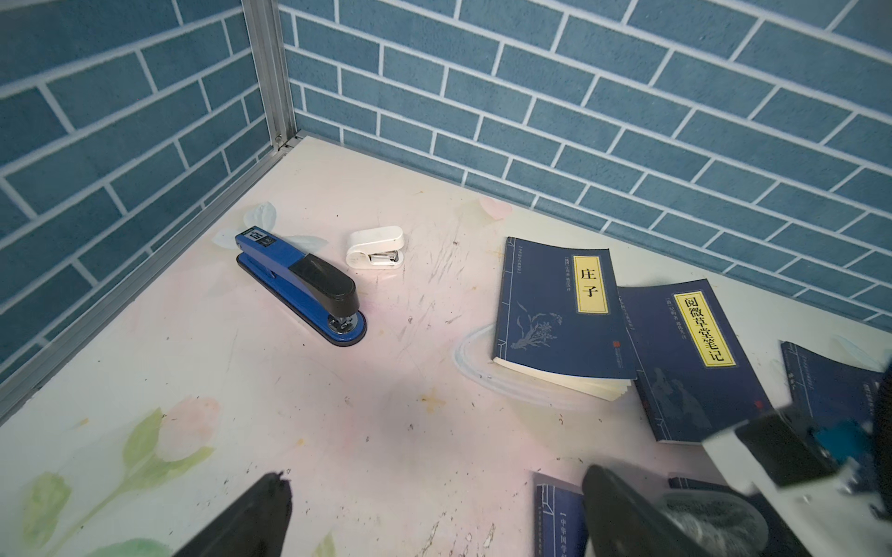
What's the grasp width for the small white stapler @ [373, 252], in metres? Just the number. 0.057
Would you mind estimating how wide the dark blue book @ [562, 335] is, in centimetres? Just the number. 13.1
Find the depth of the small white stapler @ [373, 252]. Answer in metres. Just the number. 0.343
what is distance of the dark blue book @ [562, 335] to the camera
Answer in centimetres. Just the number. 32.9
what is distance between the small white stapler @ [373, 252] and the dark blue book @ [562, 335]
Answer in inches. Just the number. 8.6
